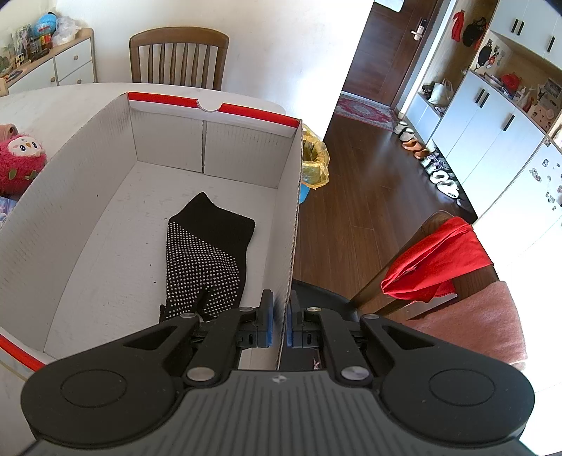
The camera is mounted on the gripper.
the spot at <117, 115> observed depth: 224 millimeters
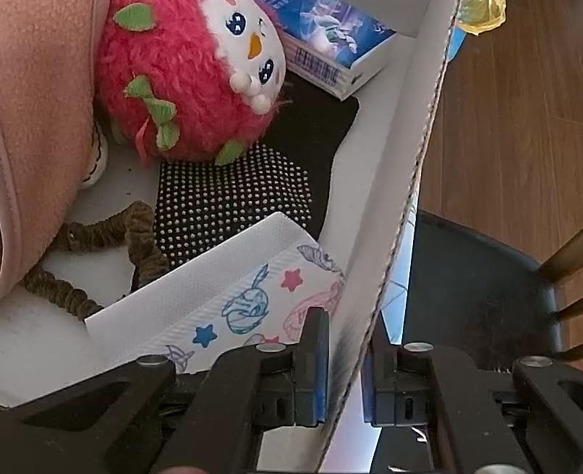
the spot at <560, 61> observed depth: 1297 millimeters
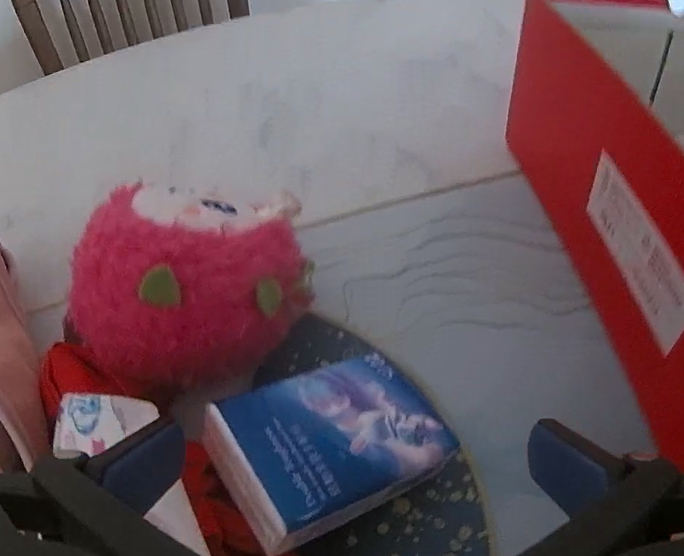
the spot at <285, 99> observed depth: 360 millimeters
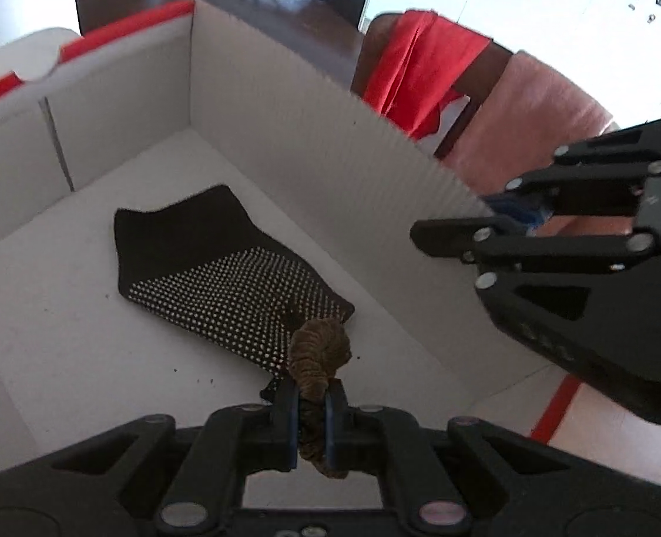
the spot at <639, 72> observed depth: 1088 millimeters
